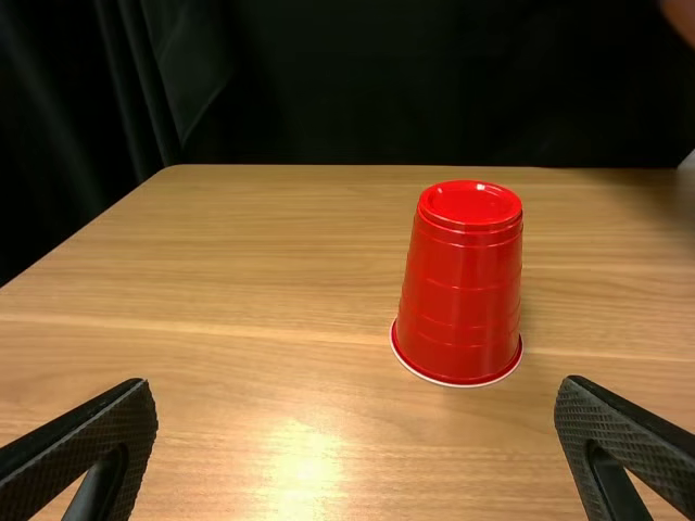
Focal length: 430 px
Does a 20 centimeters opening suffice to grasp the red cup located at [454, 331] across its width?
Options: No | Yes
Yes
